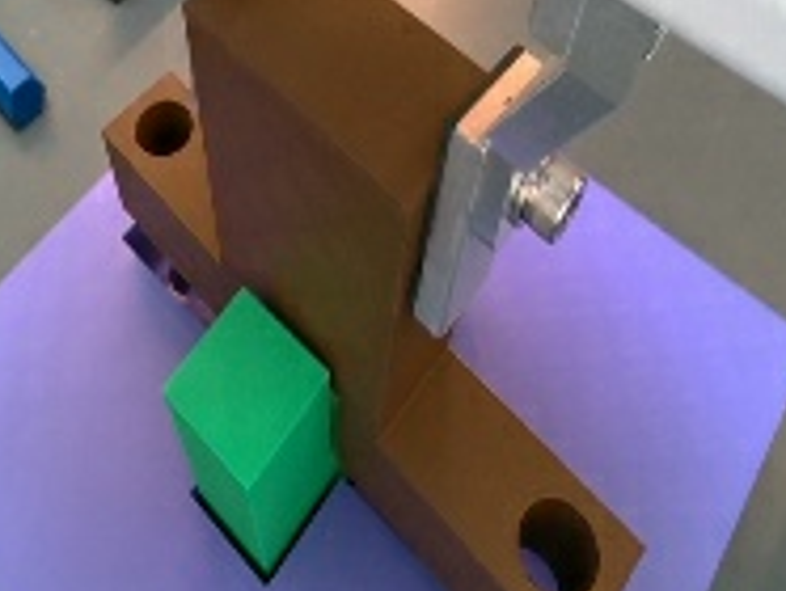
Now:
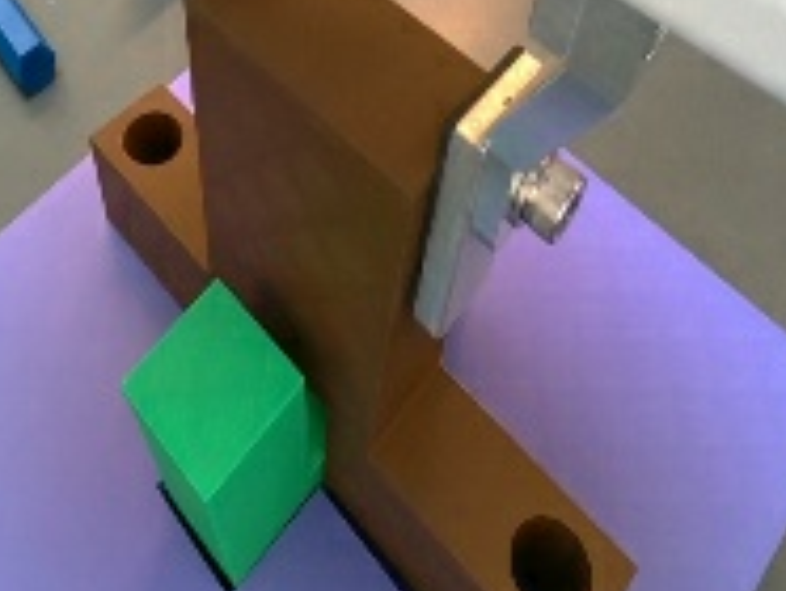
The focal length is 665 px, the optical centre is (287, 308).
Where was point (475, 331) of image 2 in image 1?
[472, 318]
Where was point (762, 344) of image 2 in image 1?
[729, 305]
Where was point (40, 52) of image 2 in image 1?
[30, 86]
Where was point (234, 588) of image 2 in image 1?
[268, 579]
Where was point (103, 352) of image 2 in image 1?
[126, 371]
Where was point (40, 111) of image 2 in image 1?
[32, 145]
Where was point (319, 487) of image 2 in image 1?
[341, 478]
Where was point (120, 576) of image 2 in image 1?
[161, 579]
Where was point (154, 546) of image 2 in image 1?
[190, 548]
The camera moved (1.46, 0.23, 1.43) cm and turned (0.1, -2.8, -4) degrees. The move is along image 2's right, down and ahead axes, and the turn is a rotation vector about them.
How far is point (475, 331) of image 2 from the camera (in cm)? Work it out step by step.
Same point in image 1: (472, 318)
Lens distortion: small
With the camera's turn undone = (472, 318) rotated by (-0.1, 2.8, 4) degrees = (506, 334)
Disparity in x = 506 − 475 = 31 px
Pixels from centre = 506 − 287 = 219 px
Depth = (focal length × move right − pixels from centre × move ahead) ÷ disparity = (665 × 1.46 − 219 × 1.43) ÷ 31 = (970.9 − 313.17) ÷ 31 = 657.73 ÷ 31 = 21.2 cm
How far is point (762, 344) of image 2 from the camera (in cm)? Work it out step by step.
Same point in image 1: (729, 305)
Lens distortion: small, but non-square pixels can throw off triangulation
Depth ≈ 20.4 cm
